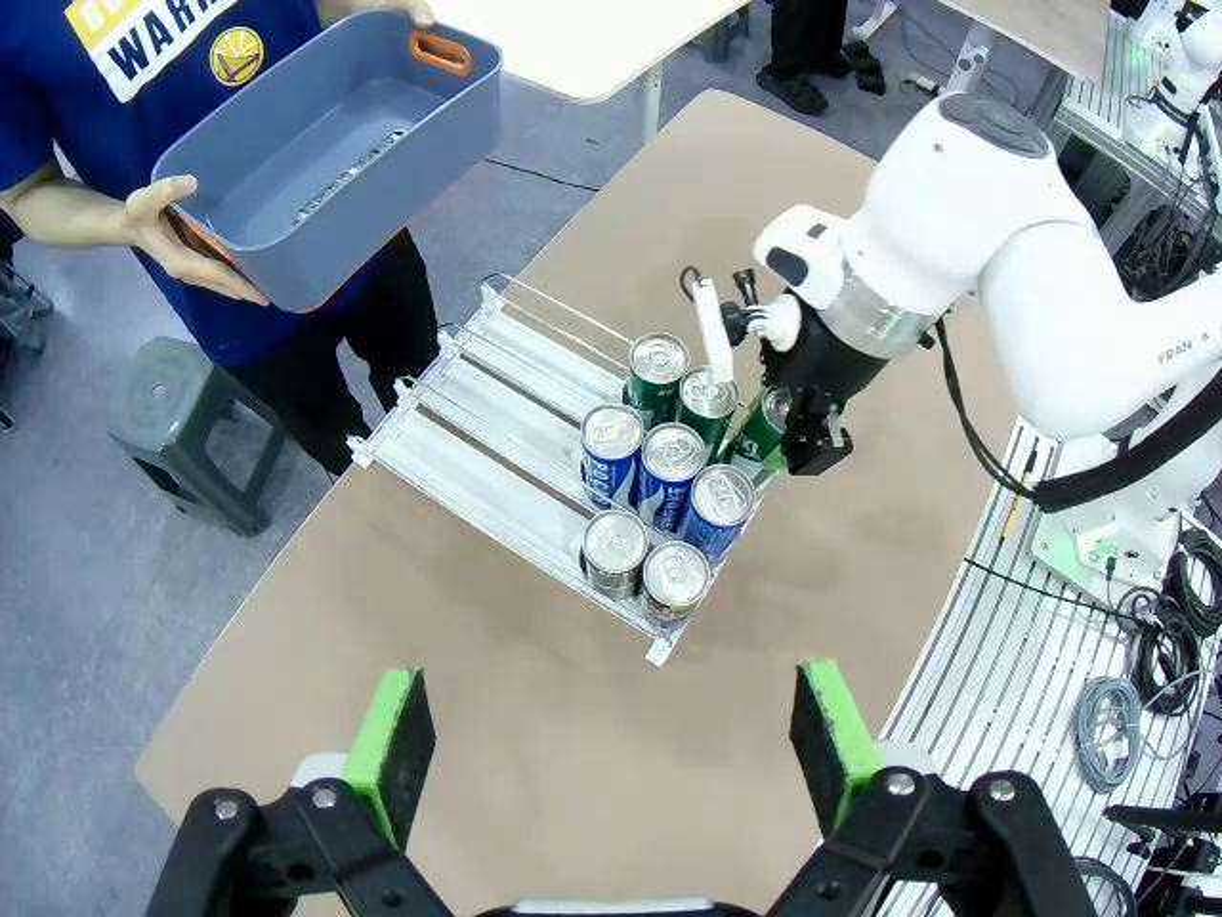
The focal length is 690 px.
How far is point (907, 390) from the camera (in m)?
0.737
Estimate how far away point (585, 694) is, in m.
0.609
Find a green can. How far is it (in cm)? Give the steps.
Location: (659, 354)
Edges: (629, 376), (678, 386)
Size in the image = √((678 - 629)² + (386 - 376)²) = 50 px
Physical size ≈ 4.2 cm
Depth = focal length · physical size / size in the image = 690 · 4.2 / 50 = 58.0 cm
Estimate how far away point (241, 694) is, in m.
0.595
